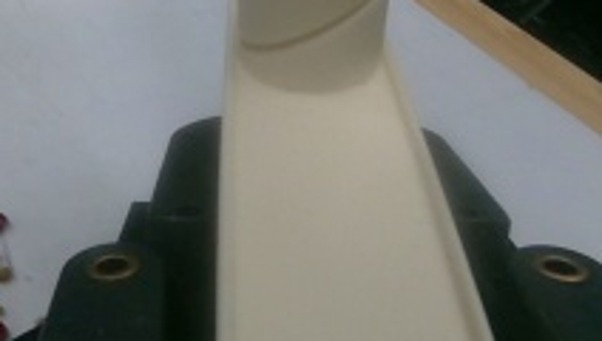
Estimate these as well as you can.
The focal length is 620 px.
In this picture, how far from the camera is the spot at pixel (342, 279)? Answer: Its depth is about 3.0 inches.
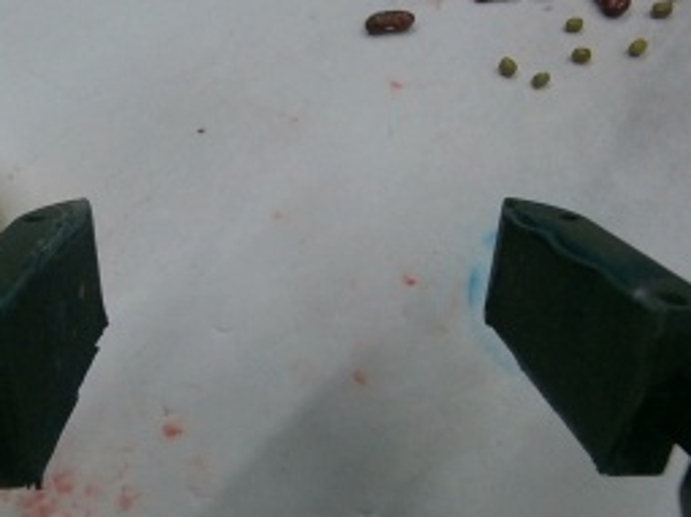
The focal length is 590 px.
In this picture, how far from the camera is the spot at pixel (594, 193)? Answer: Its depth is about 6.5 inches.
